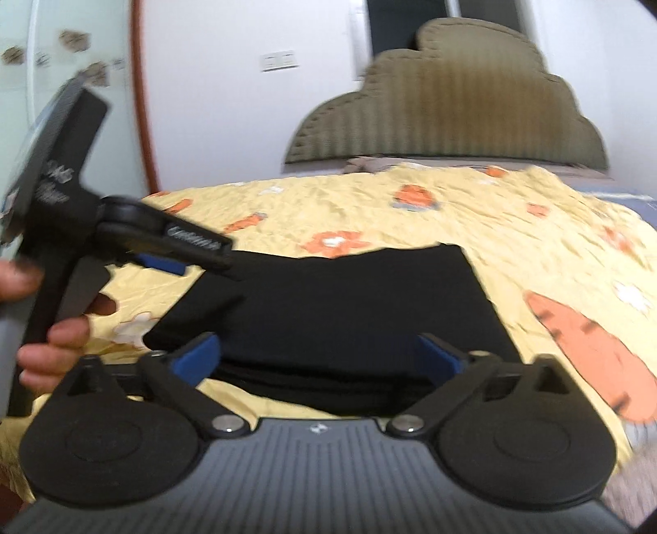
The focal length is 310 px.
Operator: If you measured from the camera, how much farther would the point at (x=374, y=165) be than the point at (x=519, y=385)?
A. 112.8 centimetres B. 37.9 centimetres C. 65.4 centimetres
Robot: A.
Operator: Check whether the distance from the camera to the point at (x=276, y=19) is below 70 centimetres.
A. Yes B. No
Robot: B.
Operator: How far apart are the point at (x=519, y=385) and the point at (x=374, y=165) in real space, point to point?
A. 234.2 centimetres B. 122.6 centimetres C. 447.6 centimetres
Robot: B.
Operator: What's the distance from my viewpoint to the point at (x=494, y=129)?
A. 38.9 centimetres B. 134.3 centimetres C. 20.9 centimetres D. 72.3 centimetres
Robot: B.
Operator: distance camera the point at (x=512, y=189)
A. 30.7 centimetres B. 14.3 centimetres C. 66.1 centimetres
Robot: C.
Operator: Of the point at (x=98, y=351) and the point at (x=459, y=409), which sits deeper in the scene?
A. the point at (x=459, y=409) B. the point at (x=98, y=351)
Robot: B.
